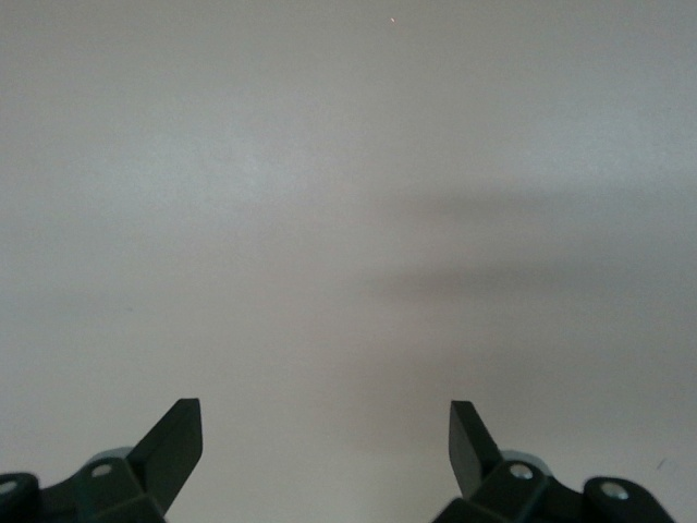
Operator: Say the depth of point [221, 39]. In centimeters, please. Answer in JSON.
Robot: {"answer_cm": 48.3}
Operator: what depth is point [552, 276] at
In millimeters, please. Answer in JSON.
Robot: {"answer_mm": 517}
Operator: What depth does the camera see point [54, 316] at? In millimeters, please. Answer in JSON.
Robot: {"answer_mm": 556}
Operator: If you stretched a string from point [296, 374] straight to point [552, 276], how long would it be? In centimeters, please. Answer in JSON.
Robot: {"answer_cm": 34.8}
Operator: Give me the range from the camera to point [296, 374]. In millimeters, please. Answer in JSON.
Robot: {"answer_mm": 559}
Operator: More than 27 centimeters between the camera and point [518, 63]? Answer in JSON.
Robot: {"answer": true}
